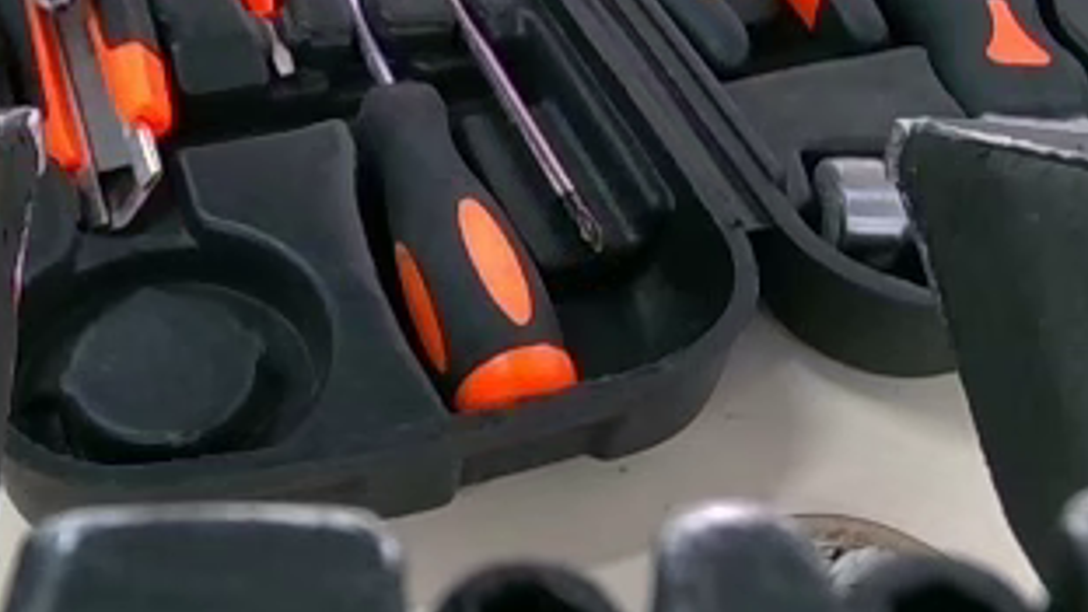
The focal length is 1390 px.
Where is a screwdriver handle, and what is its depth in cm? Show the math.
Pixel: (477, 306)
Endpoints: (395, 266), (510, 224)
Span in the image = sqrt((510 - 395)^2 + (266 - 224)^2) = 122 px
Actual span ≈ 2.3 cm
Depth = focal length * actual span / span in the image = 1390 * 2.3 / 122 = 26.2 cm
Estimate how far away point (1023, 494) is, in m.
0.086
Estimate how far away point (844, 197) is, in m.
0.267
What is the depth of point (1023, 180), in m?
0.086
